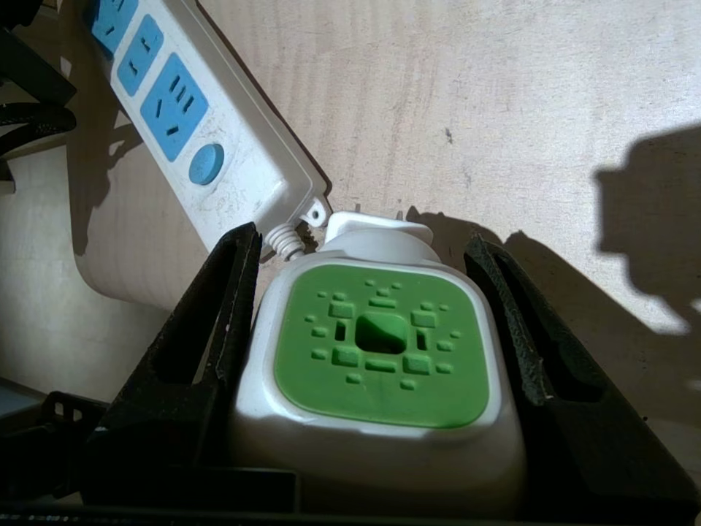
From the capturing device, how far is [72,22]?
290 mm

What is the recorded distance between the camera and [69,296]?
2.63 meters

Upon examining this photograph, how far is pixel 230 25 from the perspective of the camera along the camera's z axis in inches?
8.60

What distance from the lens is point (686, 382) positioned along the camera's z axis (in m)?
0.14

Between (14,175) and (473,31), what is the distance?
369.2 centimetres

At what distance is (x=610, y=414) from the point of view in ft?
0.24

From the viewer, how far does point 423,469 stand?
0.07m

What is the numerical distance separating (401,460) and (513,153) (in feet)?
0.39

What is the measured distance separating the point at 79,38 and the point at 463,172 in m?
0.27

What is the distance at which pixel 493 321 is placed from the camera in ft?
0.29

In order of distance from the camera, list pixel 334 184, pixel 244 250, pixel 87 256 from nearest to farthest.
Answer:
pixel 244 250, pixel 334 184, pixel 87 256

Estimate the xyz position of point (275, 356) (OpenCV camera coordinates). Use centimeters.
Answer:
(-1.2, 1.5, 7.6)

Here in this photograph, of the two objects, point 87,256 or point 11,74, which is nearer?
point 11,74

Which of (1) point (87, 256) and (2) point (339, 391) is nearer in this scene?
(2) point (339, 391)

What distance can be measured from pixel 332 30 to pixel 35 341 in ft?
11.61

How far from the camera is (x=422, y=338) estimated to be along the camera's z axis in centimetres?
8.2

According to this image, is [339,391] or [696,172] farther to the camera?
[696,172]

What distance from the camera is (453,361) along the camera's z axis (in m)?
0.08

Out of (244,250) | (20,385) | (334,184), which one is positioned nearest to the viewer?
(244,250)

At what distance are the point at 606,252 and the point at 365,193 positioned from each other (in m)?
0.09

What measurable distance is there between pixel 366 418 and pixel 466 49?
138 mm

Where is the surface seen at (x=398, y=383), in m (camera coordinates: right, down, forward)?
(0.007, 0.019, 0.074)

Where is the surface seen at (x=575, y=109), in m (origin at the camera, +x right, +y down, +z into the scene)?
(0.068, -0.046, 0.146)
